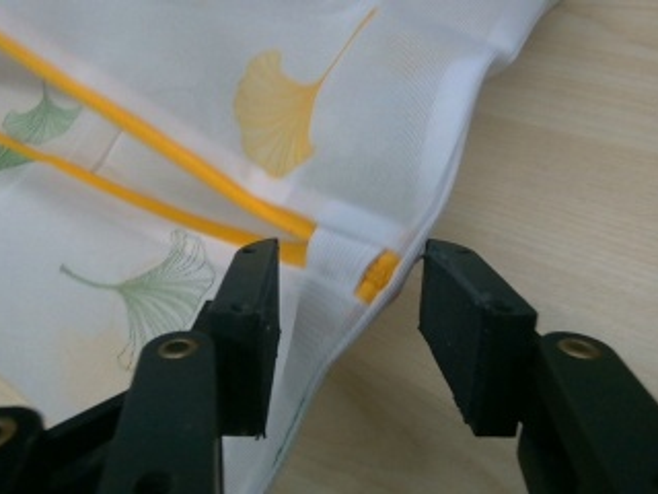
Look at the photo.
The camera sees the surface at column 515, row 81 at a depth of eighteen centimetres.
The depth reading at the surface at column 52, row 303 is seventeen centimetres.
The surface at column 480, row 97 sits eighteen centimetres from the camera.
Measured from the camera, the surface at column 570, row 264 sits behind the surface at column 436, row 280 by five centimetres.
